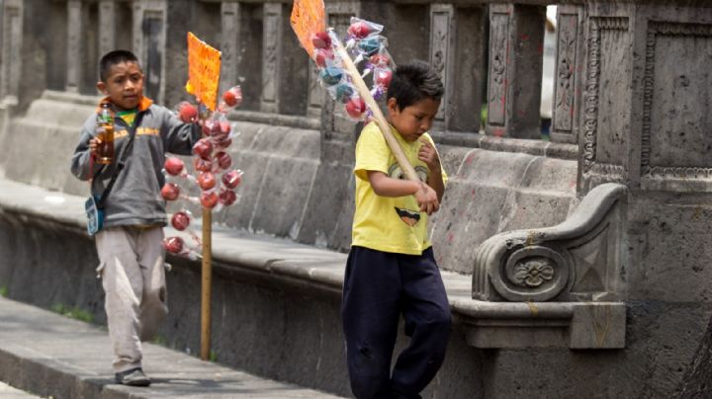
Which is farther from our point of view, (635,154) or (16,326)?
(16,326)

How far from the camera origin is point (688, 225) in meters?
16.0

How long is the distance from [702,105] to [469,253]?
1998mm

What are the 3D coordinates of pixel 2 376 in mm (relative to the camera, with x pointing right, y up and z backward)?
(-1860, -934, -20738)

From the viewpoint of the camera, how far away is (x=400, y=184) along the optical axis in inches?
568

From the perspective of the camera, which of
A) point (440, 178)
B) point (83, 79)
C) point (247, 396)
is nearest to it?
point (440, 178)

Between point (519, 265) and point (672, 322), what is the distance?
2.77 feet

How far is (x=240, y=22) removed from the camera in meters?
23.0

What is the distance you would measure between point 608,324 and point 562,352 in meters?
0.23

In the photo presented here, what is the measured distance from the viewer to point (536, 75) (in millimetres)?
18010

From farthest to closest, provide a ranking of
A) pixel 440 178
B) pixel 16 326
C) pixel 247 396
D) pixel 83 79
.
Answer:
pixel 83 79, pixel 16 326, pixel 247 396, pixel 440 178

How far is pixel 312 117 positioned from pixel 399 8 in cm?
206

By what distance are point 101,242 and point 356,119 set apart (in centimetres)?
350

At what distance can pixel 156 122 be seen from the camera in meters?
18.3

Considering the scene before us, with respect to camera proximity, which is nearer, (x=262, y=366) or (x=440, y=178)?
(x=440, y=178)

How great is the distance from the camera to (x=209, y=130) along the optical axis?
18.6m

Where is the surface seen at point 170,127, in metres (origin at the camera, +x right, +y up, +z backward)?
(-0.87, 0.34, -18.47)

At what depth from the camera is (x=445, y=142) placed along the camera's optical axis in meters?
18.9

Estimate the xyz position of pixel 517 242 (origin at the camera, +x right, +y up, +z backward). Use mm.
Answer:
(639, -170, -15568)

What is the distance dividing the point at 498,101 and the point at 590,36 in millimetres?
2020

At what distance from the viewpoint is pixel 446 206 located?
18282 millimetres

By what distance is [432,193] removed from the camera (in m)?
14.4

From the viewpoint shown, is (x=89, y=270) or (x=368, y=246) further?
(x=89, y=270)
